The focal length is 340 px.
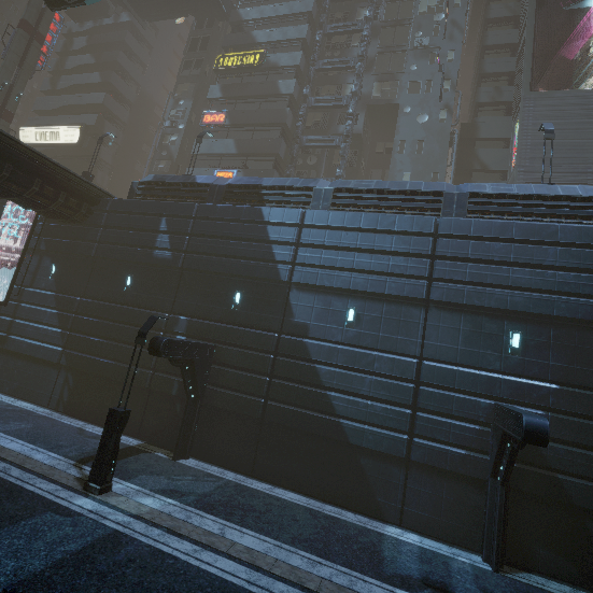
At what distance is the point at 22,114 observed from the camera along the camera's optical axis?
2314 inches

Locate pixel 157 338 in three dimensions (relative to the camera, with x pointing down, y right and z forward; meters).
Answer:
(1.52, -5.08, 12.99)

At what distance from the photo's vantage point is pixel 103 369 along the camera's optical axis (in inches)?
705

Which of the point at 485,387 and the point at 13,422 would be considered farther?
the point at 13,422

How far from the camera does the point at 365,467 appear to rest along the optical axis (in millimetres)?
13329

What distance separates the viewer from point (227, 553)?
934 cm

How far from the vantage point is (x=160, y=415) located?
653 inches

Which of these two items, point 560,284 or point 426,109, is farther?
point 426,109

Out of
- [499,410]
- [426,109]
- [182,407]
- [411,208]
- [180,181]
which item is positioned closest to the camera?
[499,410]

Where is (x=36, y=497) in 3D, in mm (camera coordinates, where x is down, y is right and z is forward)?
(5698, -7379, 10376)

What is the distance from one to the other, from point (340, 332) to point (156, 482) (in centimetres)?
870

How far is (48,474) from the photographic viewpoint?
1184 cm

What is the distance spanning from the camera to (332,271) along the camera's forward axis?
15.1 m

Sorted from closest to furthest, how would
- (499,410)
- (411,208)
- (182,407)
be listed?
(499,410)
(411,208)
(182,407)

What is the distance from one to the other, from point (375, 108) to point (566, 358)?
1075 inches

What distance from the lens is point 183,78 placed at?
36607 millimetres

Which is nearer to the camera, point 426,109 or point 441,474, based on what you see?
point 441,474

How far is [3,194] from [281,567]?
2046cm

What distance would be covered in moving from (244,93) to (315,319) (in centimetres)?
2643

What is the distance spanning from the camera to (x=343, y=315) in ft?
48.4

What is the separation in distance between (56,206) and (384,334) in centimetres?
1819

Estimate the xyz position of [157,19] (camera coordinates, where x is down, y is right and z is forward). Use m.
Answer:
(-32.00, -15.95, 38.96)

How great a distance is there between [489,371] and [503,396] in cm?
98
